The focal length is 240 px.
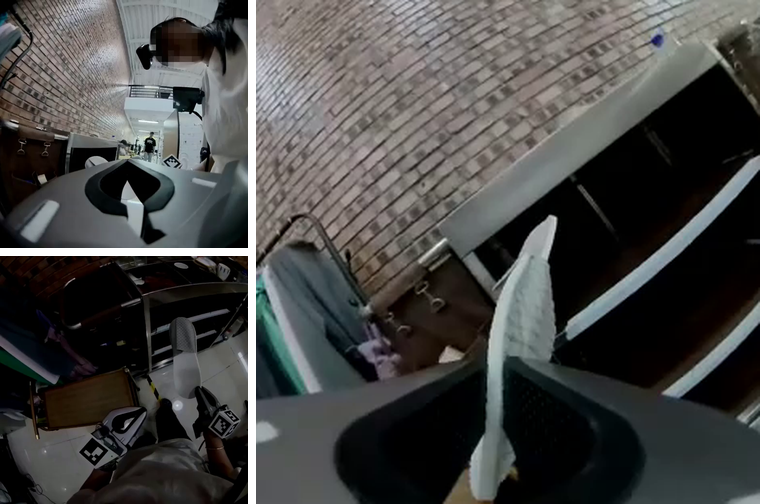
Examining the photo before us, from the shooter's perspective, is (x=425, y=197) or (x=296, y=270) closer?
(x=296, y=270)

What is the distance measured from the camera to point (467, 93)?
0.865 m

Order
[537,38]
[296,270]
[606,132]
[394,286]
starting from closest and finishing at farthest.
[606,132], [394,286], [296,270], [537,38]

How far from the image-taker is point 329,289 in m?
0.661

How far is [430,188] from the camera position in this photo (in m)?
0.888

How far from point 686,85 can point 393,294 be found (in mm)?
751

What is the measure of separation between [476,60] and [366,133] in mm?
570

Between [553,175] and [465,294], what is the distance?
0.918ft

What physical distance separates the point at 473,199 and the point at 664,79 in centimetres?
46.5

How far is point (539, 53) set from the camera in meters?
0.847

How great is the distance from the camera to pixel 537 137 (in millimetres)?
870

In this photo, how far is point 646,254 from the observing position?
1.594 feet

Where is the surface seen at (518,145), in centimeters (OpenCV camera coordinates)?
(4.1, -40.6, 87.4)

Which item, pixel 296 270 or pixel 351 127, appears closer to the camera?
pixel 296 270

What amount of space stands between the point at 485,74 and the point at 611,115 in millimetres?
722

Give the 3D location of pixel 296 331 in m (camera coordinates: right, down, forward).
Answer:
(-0.516, 0.202, 0.471)

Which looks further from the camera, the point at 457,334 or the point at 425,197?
the point at 425,197

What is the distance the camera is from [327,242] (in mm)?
681

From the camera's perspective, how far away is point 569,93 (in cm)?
85.7

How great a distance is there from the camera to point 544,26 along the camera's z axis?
83.6 centimetres

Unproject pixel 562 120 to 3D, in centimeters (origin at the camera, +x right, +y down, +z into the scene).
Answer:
(21.2, -51.0, 86.5)

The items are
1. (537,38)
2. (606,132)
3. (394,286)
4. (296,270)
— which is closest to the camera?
(606,132)

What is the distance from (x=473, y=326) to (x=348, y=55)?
1.390m
